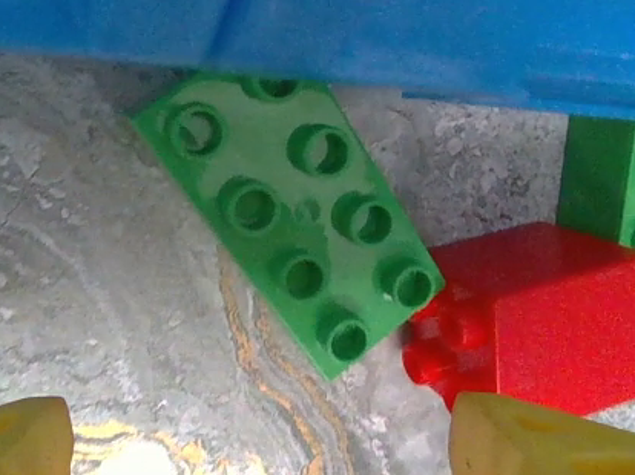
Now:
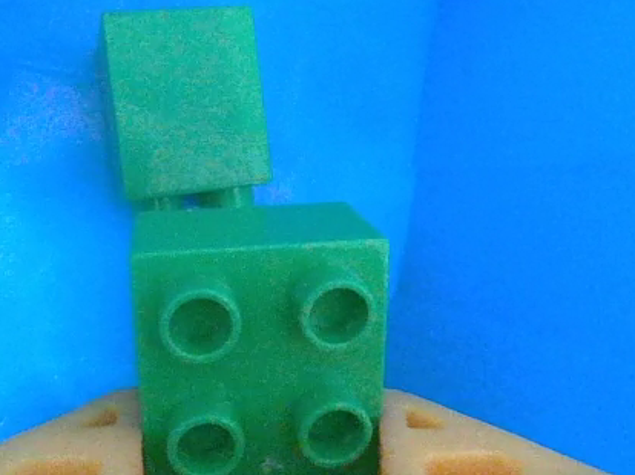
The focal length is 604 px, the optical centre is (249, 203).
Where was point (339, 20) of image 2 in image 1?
out of view
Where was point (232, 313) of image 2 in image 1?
moved
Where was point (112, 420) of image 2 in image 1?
on the gripper
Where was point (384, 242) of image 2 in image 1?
moved
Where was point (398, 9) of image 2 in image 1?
out of view
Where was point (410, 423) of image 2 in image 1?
on the gripper
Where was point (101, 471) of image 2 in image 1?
on the gripper
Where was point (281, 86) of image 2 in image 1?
out of view
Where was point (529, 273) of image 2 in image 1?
out of view
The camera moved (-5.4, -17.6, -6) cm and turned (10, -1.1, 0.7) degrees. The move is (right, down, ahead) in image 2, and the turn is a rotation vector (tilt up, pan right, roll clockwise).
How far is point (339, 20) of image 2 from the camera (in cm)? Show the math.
In image 1: out of view, so can't triangulate
Depth by eye ≈ 16.6 cm
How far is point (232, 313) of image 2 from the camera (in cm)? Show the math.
In image 1: it moved, so can't triangulate
Depth by eye ≈ 6.6 cm
